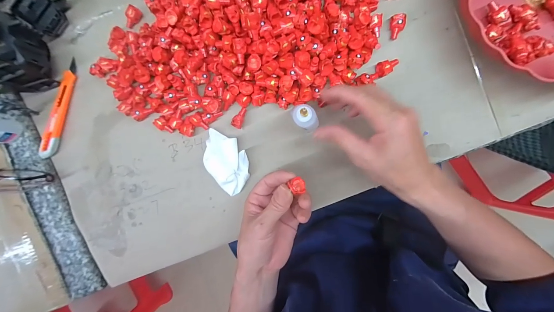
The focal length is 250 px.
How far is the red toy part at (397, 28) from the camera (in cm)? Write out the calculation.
Edge pixels: (395, 14), (395, 39)
Physical size parallel to the image plane ≈ 2.9 cm
Size in pixels = 39 - 14 = 25 px
Depth = focal length * physical size / size in pixels = 250 * 2.9 / 25 = 29.0 cm
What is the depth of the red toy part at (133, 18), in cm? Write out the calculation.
Edge pixels: (131, 4), (131, 28)
Physical size parallel to the image plane ≈ 3.1 cm
Size in pixels = 28 - 4 = 24 px
Depth = focal length * physical size / size in pixels = 250 * 3.1 / 24 = 32.3 cm
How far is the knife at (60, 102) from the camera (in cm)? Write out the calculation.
Edge pixels: (72, 57), (46, 158)
Physical size parallel to the image plane ≈ 13.8 cm
Size in pixels = sqrt((72 - 46)^2 + (158 - 57)^2) = 104 px
Depth = focal length * physical size / size in pixels = 250 * 13.8 / 104 = 33.2 cm
